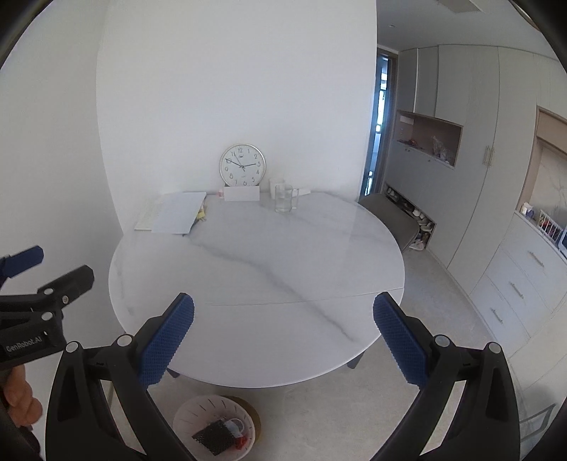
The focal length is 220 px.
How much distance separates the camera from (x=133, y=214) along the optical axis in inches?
47.65

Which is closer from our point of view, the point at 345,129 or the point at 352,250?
the point at 352,250

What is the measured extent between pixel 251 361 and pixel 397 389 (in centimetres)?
108.9

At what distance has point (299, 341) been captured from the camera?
1.666 ft

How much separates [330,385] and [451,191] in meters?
2.025

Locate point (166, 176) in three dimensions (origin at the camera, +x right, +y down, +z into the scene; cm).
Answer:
(-68.8, -34.0, 112.1)

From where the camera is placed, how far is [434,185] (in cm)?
192.6

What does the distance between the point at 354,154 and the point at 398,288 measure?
870 mm

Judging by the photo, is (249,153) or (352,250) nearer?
(352,250)

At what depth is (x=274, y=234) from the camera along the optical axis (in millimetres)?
909

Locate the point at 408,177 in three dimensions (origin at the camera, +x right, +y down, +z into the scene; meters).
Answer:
(1.588, -0.710, 2.377)

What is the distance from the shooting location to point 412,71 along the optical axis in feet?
5.876

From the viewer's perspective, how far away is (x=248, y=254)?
0.795 m

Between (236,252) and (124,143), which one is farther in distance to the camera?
(124,143)

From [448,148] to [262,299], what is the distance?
2516 millimetres

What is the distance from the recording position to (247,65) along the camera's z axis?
86.5 centimetres

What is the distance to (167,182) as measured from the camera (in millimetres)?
1144
